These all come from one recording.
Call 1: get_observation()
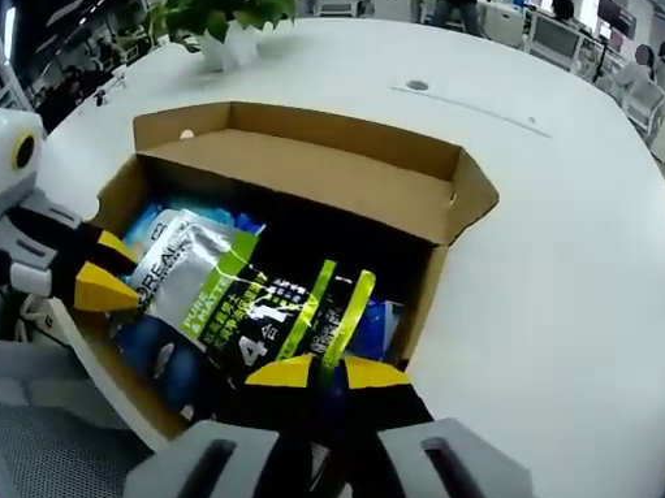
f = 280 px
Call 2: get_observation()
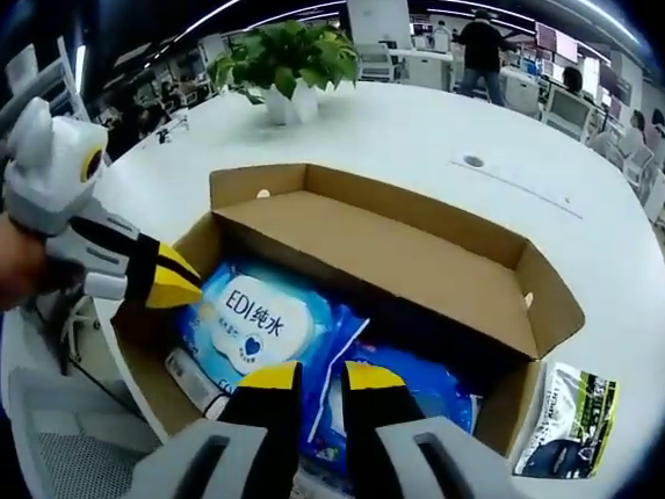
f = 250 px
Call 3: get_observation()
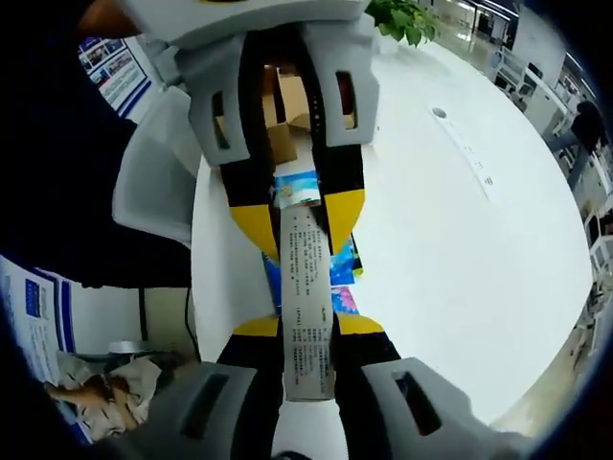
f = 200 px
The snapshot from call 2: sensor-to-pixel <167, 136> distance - 0.812 m.
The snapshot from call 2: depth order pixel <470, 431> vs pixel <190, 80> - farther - Pixel <190, 80>.
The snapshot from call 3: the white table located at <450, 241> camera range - 0.258 m.
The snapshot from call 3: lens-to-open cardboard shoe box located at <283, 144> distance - 0.318 m.
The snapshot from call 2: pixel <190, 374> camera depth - 0.170 m.
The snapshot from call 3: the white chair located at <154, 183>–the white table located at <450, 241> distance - 0.544 m.
